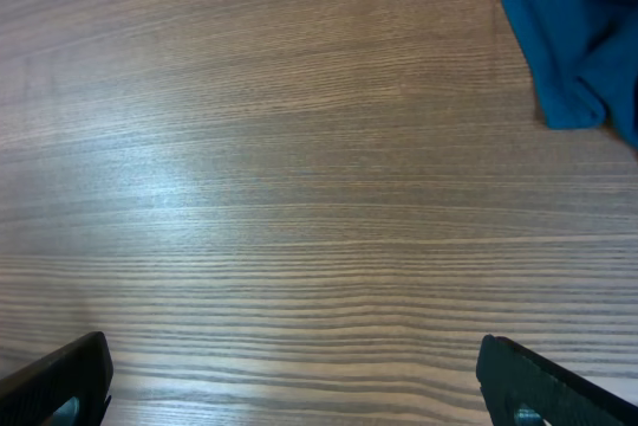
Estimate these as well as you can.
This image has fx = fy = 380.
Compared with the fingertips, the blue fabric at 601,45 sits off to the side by 21.0 centimetres right.
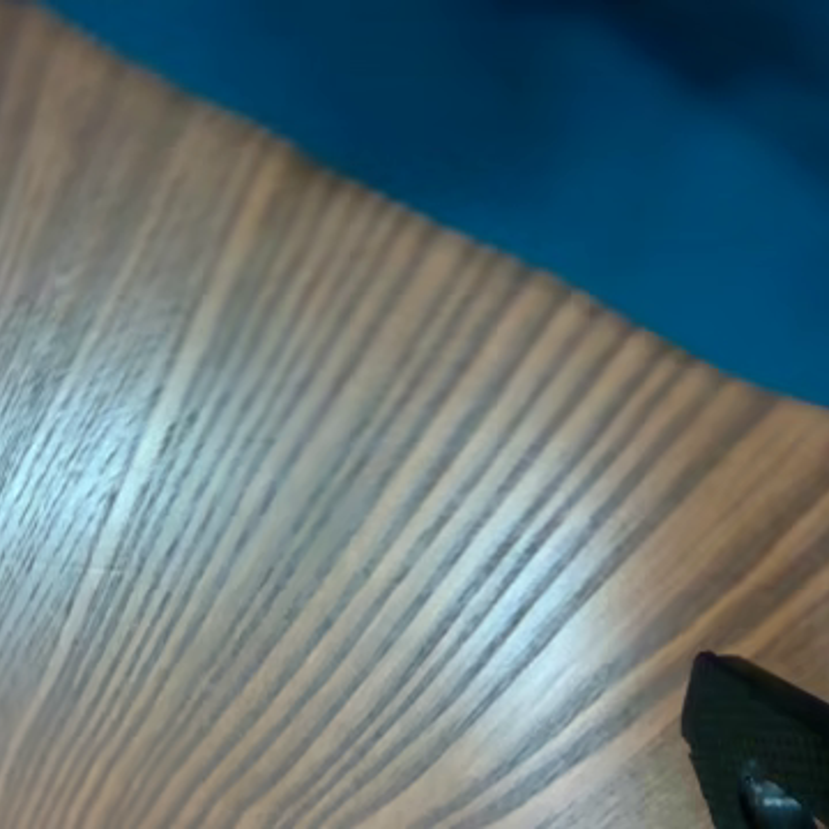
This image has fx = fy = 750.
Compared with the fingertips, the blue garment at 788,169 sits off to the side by 6.4 centimetres right.
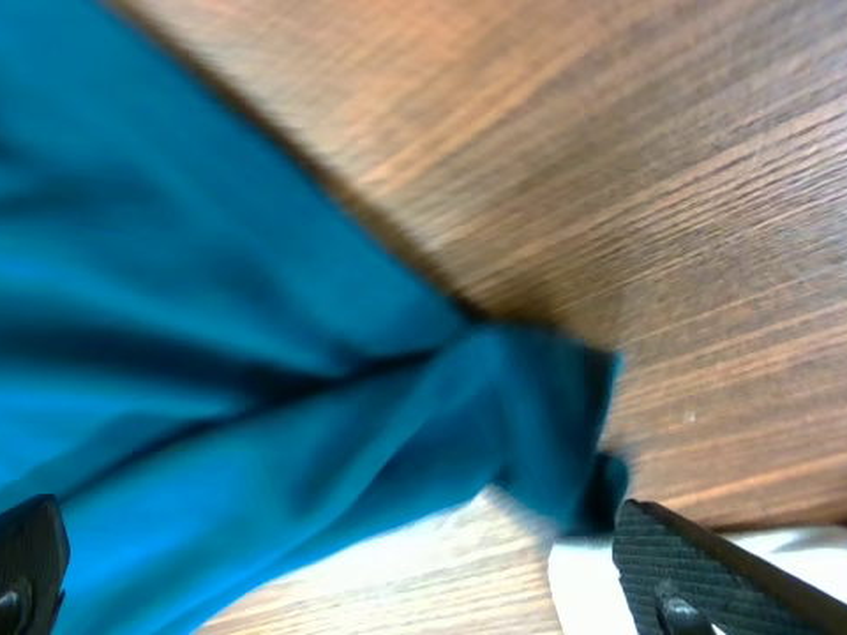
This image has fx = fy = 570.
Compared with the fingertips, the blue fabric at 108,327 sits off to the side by 7.5 centimetres left.
